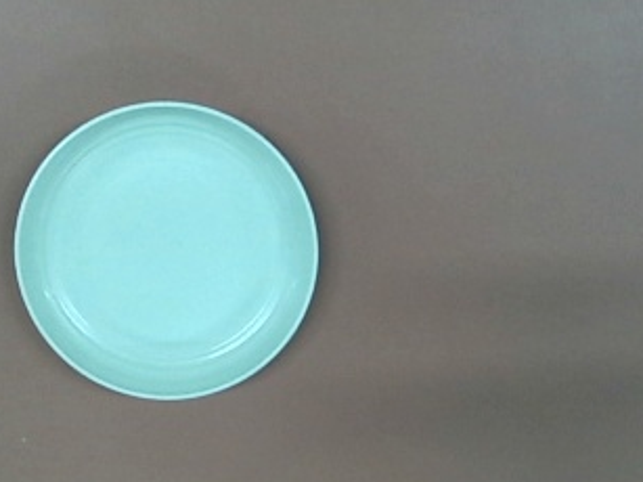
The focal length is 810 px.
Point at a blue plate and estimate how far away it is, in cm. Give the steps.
Pixel: (168, 246)
Edges: (59, 143), (272, 356)
Apparent size = √((272 - 59)² + (356 - 143)²) = 301 px
True size ≈ 19.9 cm
Depth = focal length · true size / apparent size = 810 · 19.9 / 301 = 53.6 cm
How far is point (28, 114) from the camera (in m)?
0.537
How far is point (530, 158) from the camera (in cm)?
54.5
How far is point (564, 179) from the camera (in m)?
0.548
